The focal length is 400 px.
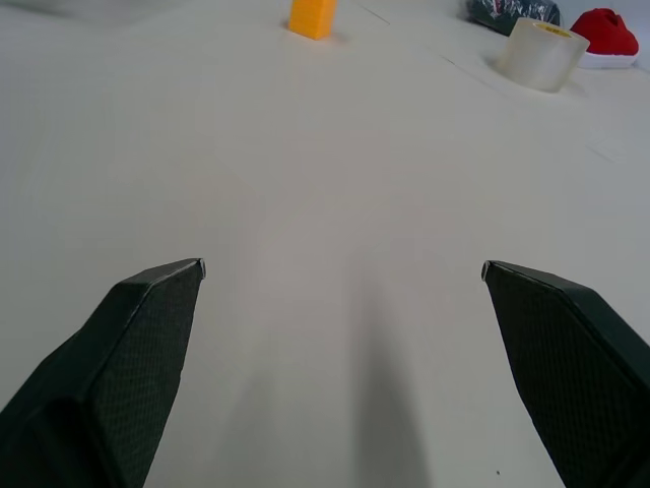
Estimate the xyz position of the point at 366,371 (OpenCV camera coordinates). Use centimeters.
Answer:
(1.5, 4.1, 12.8)

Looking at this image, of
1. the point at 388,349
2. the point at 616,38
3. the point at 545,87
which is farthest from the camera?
the point at 616,38

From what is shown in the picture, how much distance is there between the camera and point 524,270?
8.8cm

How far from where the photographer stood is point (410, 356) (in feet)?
0.441

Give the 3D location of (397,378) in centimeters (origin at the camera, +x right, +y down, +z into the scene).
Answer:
(2.5, 4.3, 12.8)

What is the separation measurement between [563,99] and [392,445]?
0.416 metres

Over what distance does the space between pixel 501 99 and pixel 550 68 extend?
94 millimetres

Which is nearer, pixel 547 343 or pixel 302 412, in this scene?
pixel 547 343

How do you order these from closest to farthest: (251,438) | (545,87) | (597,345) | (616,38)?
(597,345) → (251,438) → (545,87) → (616,38)

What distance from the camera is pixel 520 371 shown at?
8.3cm

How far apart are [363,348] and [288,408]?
0.033 meters

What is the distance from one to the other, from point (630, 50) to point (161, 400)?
2.426 feet

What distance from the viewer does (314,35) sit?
363 millimetres

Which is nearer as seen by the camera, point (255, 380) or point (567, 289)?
point (567, 289)

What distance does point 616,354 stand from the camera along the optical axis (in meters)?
0.059

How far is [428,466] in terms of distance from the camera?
10.9 cm

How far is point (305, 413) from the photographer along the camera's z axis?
11.4 cm

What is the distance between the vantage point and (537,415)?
0.076 metres

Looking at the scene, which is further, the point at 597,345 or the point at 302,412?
the point at 302,412

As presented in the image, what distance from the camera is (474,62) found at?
43.2 cm

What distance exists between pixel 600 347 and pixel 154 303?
0.246 feet

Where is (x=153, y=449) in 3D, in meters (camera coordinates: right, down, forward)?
(-0.029, 0.037, 0.070)

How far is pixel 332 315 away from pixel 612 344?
0.091m
